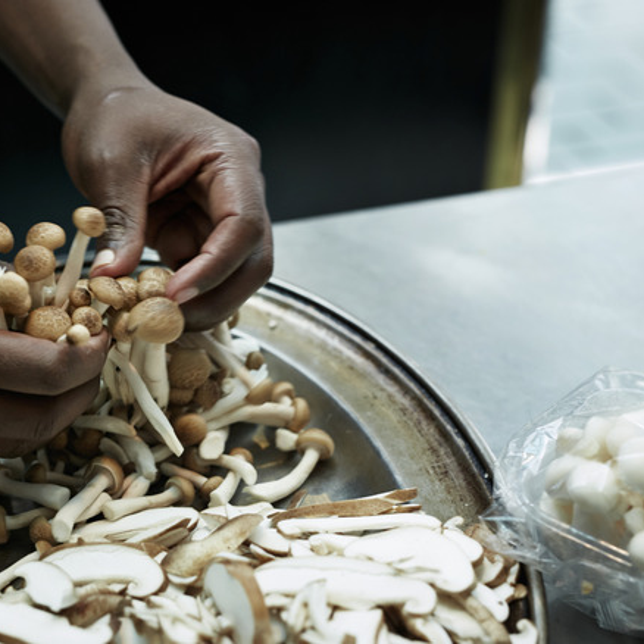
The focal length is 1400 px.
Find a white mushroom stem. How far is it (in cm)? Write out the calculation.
Pixel: (147, 405)
Edge pixels: (113, 352), (180, 455)
Span in pixels = sqrt((180 - 113)^2 + (455 - 352)^2) = 123 px
True span: about 5.5 cm
Depth = focal length * true span / span in pixels = 1400 * 5.5 / 123 = 62.6 cm
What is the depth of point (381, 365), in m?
0.69
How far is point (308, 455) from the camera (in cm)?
65.7
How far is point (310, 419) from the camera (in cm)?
68.3
